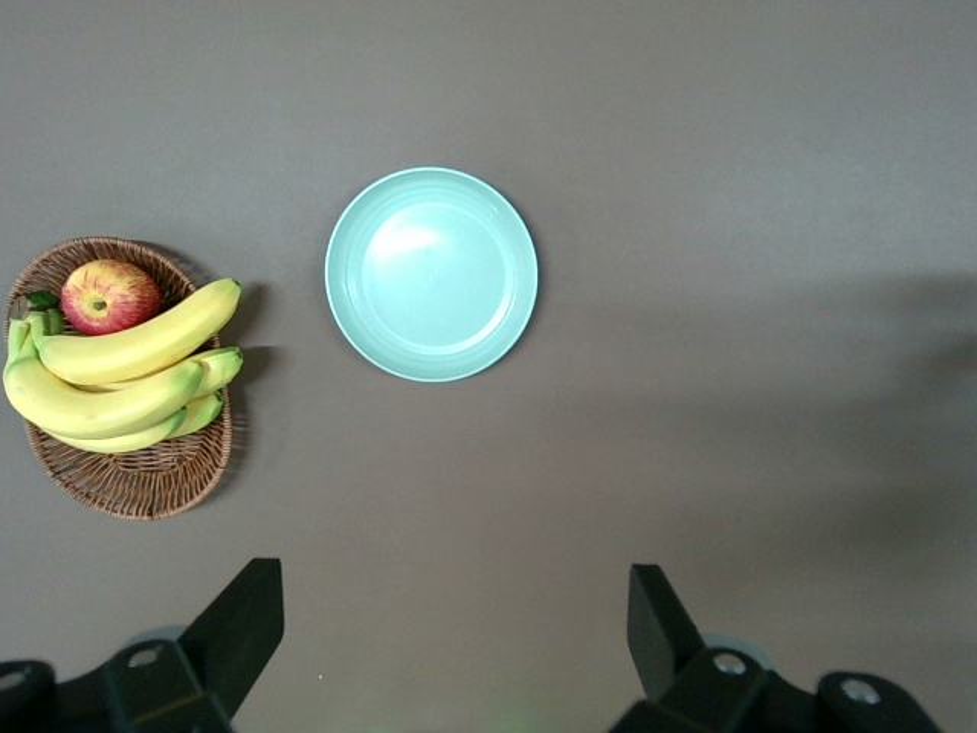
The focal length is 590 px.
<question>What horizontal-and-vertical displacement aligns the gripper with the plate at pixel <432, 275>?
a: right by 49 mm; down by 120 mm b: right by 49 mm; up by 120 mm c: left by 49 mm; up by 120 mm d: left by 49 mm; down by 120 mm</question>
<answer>c: left by 49 mm; up by 120 mm</answer>
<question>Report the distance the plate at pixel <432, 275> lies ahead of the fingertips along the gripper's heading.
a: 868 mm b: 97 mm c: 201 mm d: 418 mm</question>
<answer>d: 418 mm</answer>
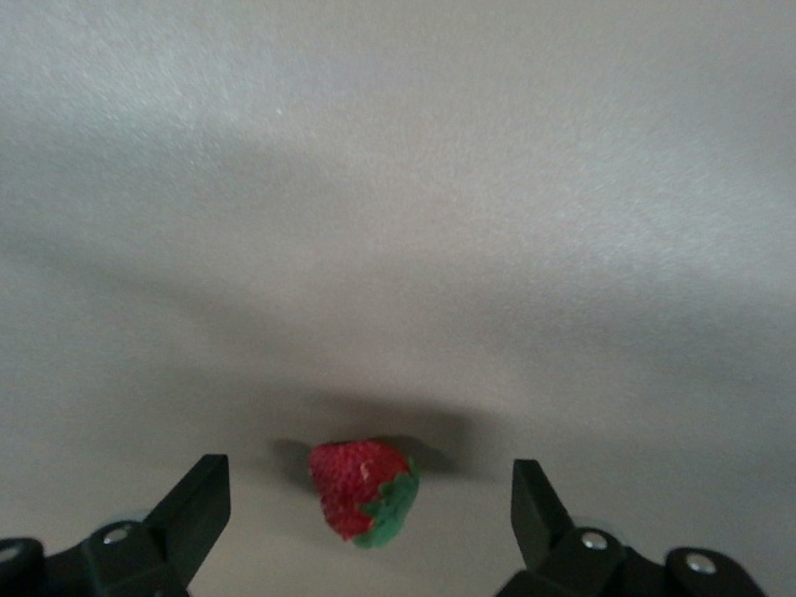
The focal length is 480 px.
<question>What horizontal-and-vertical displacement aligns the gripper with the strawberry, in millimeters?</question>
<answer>Left by 1 mm; up by 9 mm</answer>
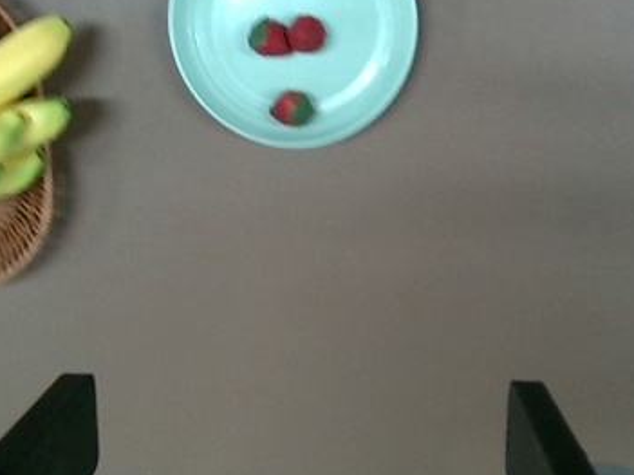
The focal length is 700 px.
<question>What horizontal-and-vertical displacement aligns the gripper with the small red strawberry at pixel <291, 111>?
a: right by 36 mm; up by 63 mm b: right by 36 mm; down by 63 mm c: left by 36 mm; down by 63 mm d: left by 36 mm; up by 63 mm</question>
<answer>d: left by 36 mm; up by 63 mm</answer>
